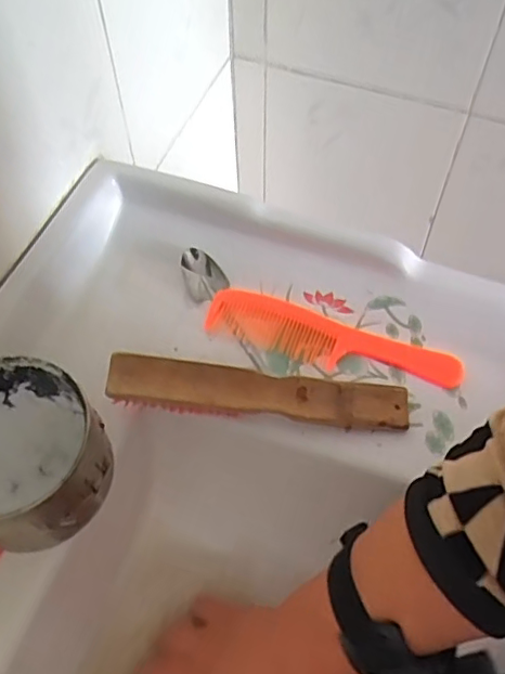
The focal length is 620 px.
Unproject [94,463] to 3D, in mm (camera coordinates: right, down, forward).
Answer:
(-95, 76, 377)

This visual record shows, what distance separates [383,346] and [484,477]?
0.201 meters

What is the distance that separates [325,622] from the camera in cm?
33.8

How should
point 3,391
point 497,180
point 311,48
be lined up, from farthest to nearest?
point 497,180
point 311,48
point 3,391

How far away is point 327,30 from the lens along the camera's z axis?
2.076 ft

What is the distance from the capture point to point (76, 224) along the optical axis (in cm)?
49.9

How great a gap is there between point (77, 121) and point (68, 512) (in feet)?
0.967

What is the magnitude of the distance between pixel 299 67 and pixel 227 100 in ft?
0.337

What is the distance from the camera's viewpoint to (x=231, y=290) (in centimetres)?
49.8

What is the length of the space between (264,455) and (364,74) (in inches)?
17.85

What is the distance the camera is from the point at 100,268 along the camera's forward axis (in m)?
0.504

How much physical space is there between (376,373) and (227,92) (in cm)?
45.2

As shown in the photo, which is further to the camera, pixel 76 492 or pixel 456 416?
pixel 456 416

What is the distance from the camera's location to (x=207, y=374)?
432 millimetres

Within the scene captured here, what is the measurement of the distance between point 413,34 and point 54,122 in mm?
357

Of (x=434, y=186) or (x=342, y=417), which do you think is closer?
(x=342, y=417)

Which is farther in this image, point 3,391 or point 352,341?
point 352,341

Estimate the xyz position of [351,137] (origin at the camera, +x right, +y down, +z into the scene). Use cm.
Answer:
(12.8, -25.8, 79.6)

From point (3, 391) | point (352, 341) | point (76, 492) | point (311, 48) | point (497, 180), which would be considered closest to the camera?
point (76, 492)

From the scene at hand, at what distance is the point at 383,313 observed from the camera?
483 millimetres

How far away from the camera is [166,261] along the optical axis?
519 millimetres

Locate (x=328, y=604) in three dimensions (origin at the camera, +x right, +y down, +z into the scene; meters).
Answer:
(0.043, 0.149, 0.341)

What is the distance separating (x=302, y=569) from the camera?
467mm
